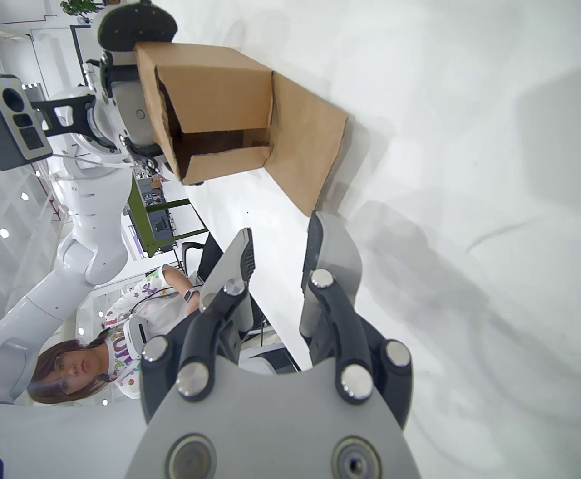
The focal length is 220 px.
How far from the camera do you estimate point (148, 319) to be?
0.830 meters

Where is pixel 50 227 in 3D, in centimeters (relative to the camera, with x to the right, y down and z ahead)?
(-596.0, -3.2, 510.3)

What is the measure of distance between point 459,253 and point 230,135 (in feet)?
0.580

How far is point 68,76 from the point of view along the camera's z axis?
4.379 meters

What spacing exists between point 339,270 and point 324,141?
78 mm

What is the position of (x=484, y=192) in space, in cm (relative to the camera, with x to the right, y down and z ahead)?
(7.4, -1.3, 7.4)

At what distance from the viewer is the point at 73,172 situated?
290 mm

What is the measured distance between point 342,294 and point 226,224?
348mm

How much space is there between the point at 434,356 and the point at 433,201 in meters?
0.088

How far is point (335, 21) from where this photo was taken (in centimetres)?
10.2

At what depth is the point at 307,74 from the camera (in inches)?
5.09

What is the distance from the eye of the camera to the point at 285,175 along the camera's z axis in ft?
0.560

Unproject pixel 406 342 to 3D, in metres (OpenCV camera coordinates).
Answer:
(0.076, 0.070, 0.127)

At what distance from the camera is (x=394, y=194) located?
0.106 meters

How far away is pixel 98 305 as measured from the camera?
4.489 m

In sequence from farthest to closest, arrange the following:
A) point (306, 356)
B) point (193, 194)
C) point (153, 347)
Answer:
point (193, 194) > point (306, 356) > point (153, 347)

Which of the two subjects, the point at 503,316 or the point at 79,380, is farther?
the point at 79,380

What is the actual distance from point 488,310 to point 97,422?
1.677ft

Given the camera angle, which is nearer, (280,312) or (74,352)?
(280,312)

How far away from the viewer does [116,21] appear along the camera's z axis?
12.2 centimetres

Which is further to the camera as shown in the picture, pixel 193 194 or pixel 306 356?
pixel 193 194

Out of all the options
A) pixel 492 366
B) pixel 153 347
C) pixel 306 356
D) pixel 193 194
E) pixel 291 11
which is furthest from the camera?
pixel 193 194

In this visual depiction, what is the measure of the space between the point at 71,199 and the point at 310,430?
1.478 ft
